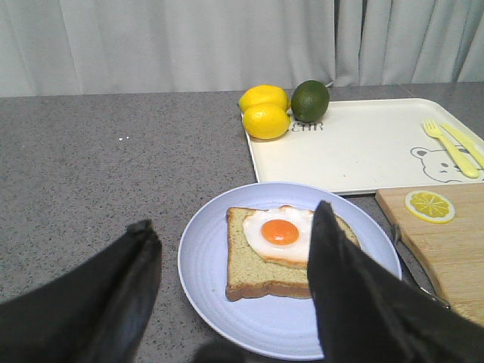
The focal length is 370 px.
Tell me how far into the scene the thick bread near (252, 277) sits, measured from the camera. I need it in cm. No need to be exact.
36 centimeters

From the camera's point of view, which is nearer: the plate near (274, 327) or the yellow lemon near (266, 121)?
the plate

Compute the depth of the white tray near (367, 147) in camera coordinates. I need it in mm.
601 millimeters

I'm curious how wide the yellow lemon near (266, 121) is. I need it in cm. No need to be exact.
8 centimeters

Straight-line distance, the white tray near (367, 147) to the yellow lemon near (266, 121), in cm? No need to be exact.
17 centimeters

